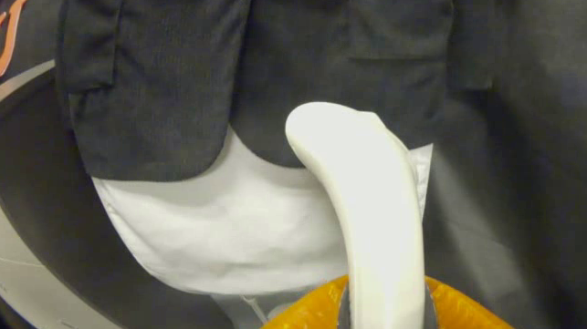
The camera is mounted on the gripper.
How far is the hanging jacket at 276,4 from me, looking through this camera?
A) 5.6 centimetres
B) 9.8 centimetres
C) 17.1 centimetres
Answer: C
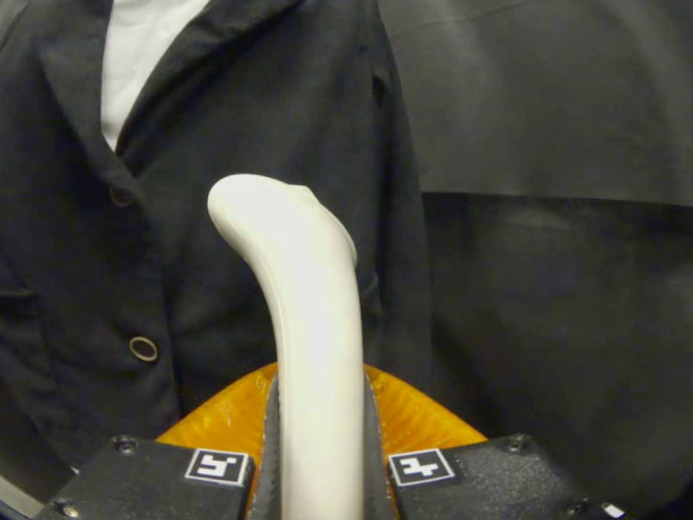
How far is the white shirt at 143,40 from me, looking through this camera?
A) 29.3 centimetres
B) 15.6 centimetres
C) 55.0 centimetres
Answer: B
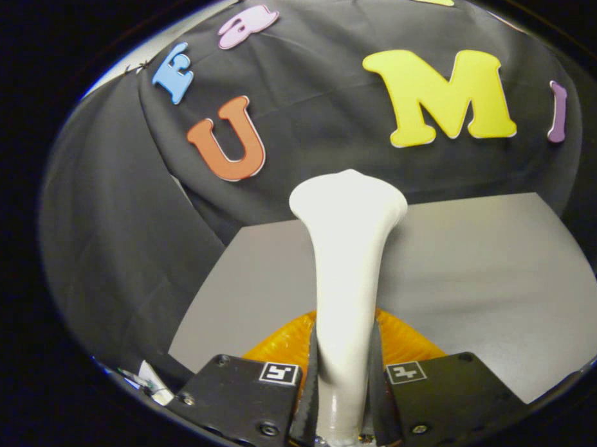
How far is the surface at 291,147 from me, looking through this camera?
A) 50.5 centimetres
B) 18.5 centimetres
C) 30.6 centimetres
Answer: A
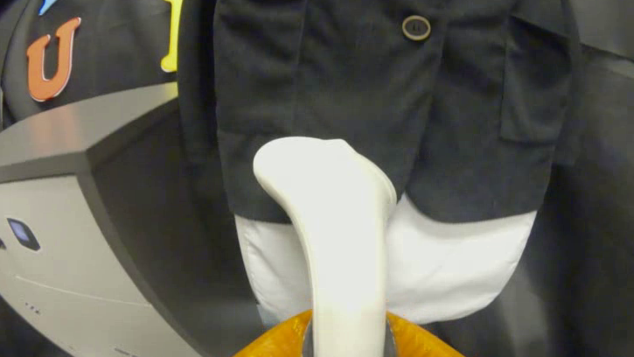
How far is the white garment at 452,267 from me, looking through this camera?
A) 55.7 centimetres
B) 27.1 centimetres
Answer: B
